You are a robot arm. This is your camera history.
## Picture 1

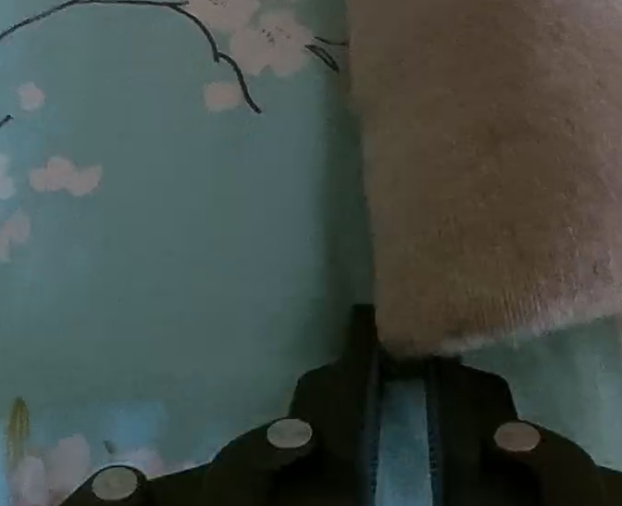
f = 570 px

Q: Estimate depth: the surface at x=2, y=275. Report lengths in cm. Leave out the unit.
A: 12.1
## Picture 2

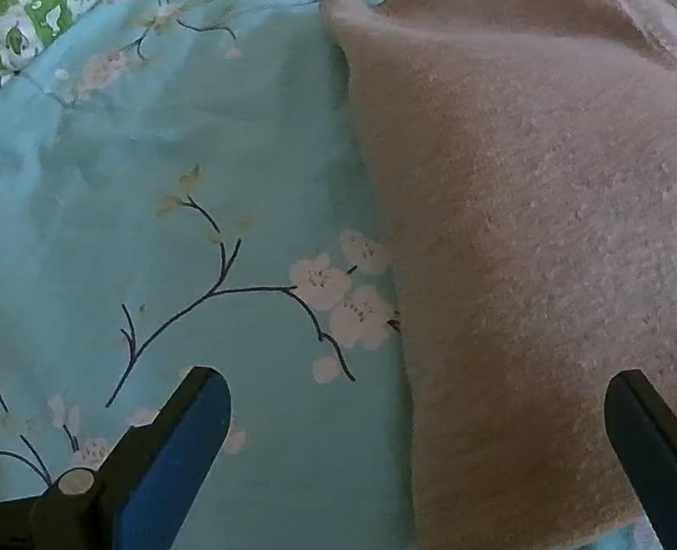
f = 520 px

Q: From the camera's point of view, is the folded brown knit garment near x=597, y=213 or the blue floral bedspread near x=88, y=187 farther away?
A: blue floral bedspread
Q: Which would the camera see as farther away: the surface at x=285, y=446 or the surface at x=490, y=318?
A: surface at x=285, y=446
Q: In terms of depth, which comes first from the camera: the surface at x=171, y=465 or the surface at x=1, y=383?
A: surface at x=171, y=465
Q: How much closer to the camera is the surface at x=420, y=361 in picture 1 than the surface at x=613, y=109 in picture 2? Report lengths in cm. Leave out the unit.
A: 5.9
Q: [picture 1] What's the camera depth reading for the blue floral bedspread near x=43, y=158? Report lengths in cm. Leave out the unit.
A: 13.4
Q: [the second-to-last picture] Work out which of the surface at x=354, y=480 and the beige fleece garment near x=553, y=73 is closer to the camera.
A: surface at x=354, y=480
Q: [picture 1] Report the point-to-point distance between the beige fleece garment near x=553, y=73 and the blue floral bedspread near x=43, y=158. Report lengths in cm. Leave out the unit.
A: 12.4
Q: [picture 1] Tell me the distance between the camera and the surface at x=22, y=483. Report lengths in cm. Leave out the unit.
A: 10.5
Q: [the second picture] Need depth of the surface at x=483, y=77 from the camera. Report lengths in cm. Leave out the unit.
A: 19.2
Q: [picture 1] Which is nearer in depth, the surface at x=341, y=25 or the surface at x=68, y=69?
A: surface at x=68, y=69
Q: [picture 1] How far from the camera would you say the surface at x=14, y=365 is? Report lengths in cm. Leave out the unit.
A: 11.4
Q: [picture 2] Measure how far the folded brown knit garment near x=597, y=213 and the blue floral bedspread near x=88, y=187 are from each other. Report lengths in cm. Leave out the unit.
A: 25.1
